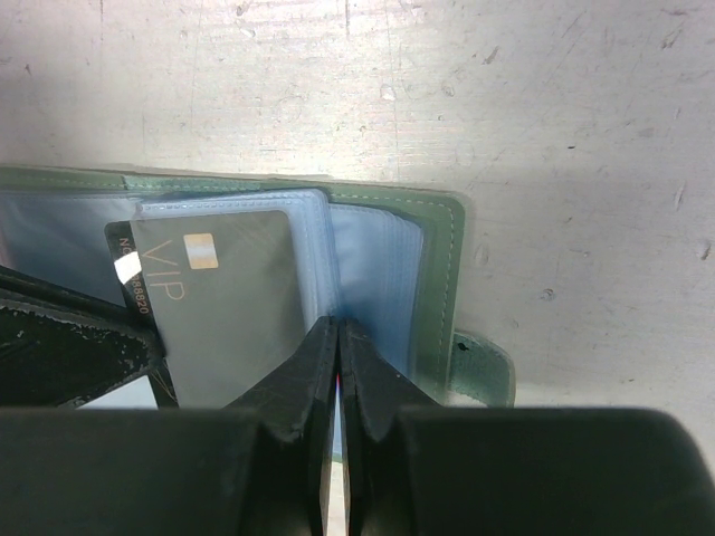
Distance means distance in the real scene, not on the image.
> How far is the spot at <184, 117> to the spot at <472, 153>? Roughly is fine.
8 centimetres
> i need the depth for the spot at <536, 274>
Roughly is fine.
13 centimetres
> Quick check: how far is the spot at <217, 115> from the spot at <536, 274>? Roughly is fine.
10 centimetres
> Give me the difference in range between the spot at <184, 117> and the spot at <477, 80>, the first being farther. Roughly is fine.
2 centimetres
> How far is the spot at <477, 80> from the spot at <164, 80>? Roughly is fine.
8 centimetres
